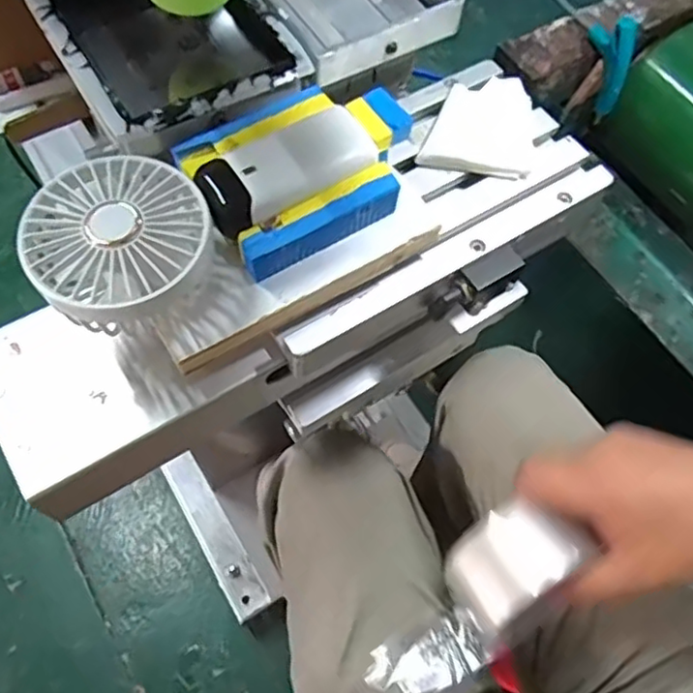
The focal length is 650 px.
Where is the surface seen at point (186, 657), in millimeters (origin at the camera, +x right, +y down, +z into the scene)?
(-252, 490, 1020)

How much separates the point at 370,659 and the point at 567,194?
350 millimetres

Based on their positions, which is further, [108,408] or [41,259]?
[108,408]

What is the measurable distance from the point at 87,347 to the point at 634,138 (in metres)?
0.550

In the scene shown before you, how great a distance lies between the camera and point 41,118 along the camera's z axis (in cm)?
46.9

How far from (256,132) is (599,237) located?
43.4cm

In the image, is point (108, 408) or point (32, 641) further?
point (32, 641)

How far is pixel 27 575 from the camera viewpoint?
1063 millimetres

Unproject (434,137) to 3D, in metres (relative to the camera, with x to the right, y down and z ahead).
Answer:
(0.056, -0.134, 0.418)

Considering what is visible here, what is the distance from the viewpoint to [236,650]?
102.8 cm

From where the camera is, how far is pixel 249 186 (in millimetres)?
331

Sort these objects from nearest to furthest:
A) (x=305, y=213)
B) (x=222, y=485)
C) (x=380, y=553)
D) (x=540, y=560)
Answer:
(x=305, y=213), (x=540, y=560), (x=380, y=553), (x=222, y=485)

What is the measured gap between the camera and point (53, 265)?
0.299 meters

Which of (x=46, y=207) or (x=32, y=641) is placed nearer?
(x=46, y=207)

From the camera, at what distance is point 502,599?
0.412 m

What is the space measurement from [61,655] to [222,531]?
1.033 ft

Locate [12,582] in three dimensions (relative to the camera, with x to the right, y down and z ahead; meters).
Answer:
(-0.544, 0.384, 1.055)

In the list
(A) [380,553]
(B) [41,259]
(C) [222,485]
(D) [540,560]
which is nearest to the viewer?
(B) [41,259]

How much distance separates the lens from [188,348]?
1.084 feet

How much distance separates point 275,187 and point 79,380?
153 mm

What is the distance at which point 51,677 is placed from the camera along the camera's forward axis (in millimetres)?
996

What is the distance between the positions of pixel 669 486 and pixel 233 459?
28.37 inches

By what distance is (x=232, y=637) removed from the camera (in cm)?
103.6
